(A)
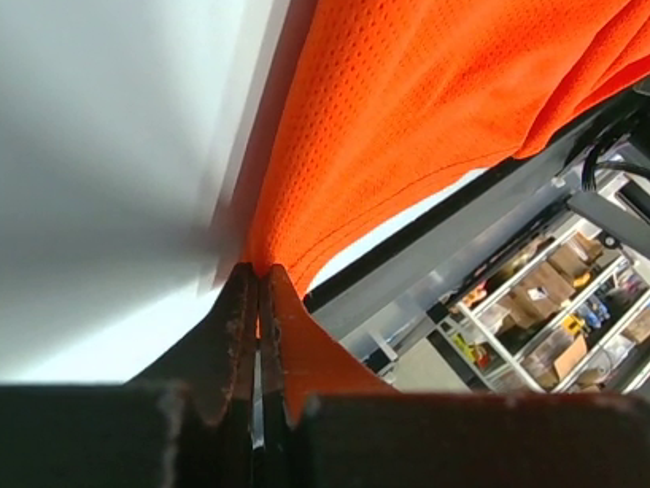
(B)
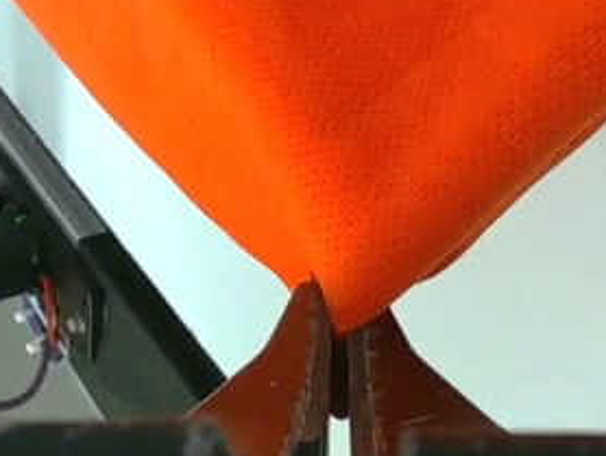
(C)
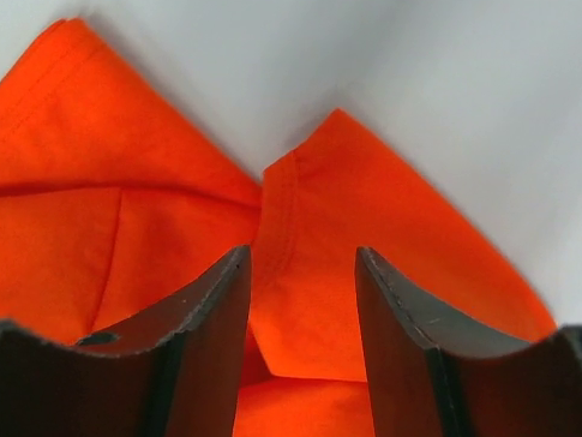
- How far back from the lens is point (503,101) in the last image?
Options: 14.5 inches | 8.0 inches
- 8.0 inches
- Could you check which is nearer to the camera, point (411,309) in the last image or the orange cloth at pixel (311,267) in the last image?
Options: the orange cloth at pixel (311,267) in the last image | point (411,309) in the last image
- point (411,309) in the last image
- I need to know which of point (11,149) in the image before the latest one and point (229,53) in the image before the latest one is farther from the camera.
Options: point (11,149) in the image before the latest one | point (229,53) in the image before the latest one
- point (11,149) in the image before the latest one
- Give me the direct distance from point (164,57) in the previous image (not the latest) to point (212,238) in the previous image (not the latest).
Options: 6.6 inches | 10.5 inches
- 10.5 inches
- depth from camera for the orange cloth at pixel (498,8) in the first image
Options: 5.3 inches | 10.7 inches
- 5.3 inches
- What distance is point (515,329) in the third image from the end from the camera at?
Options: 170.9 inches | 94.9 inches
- 170.9 inches
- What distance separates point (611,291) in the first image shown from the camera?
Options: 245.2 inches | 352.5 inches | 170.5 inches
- 170.5 inches
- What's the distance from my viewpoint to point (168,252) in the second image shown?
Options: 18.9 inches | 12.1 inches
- 18.9 inches
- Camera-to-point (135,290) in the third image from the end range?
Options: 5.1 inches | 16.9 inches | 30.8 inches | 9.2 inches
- 5.1 inches
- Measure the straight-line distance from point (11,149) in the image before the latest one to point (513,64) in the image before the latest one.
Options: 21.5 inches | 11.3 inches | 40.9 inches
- 21.5 inches
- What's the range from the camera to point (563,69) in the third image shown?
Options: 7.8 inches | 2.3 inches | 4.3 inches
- 7.8 inches
